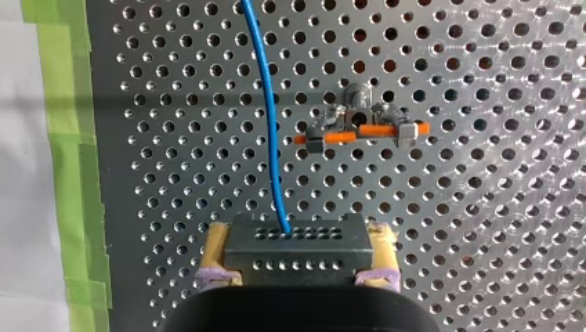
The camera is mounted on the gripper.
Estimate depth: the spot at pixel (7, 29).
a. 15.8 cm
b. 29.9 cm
b.

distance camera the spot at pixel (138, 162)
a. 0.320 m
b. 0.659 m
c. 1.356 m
a.

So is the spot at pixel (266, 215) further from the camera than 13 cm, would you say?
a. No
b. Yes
b.

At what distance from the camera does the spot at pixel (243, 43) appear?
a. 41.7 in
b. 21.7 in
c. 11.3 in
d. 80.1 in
c.

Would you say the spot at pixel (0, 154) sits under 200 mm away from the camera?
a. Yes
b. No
b.

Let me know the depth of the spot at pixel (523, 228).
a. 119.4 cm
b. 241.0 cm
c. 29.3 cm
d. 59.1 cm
c.

